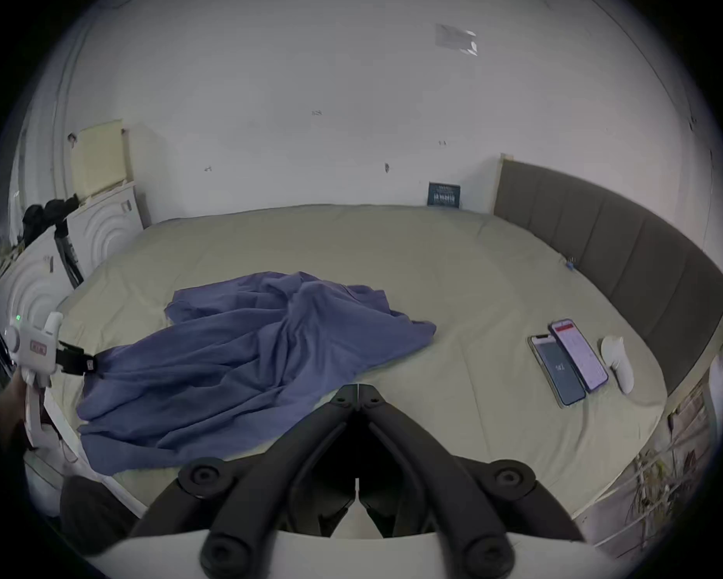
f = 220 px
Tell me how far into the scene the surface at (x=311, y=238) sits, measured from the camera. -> Roughly 63.4 cm from the viewpoint.
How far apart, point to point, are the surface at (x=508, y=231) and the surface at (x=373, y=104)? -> Roughly 81.8 cm in a straight line.
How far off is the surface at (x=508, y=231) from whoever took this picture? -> Roughly 71.0 cm.
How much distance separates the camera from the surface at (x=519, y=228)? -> Around 72.9 cm.
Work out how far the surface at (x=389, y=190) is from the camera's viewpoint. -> Roughly 103.7 cm.
